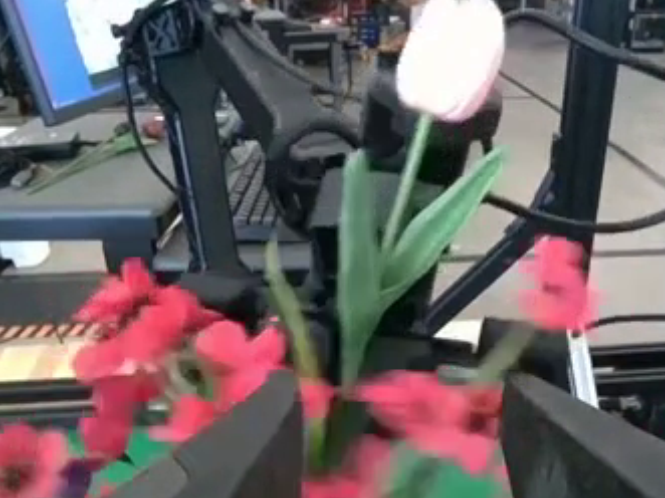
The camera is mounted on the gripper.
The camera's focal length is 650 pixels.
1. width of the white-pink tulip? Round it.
0.04 meters
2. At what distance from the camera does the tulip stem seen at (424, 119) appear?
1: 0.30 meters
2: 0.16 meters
1
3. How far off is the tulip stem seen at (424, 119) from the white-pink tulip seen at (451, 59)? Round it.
0.03 meters
